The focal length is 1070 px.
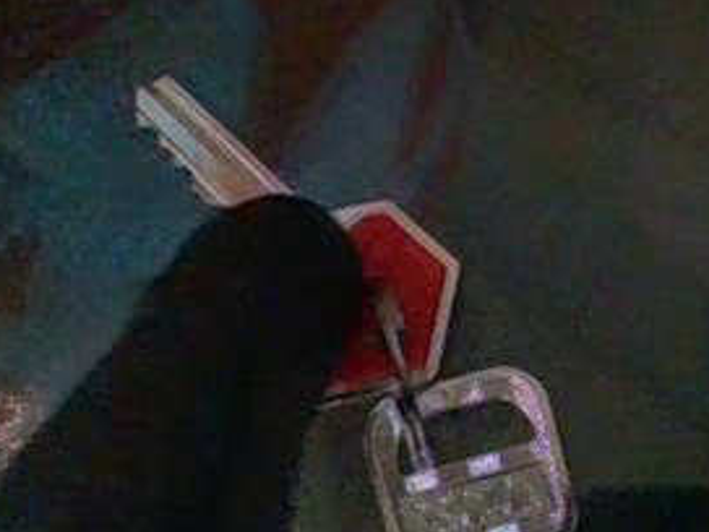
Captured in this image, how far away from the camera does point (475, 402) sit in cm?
11.2

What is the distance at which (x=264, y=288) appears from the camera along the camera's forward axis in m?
0.09

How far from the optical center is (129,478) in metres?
0.07

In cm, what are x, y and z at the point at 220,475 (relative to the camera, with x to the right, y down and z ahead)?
(-0.9, 1.4, 7.2)

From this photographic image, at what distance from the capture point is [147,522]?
0.219 ft

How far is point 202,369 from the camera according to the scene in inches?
3.02

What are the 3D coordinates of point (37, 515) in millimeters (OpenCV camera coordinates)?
(-19, 15, 68)

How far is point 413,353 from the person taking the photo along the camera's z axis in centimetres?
11.1

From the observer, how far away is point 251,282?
8.8 cm

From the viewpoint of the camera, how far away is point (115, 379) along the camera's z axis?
7.7cm

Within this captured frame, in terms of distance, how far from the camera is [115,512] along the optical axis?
0.220 feet
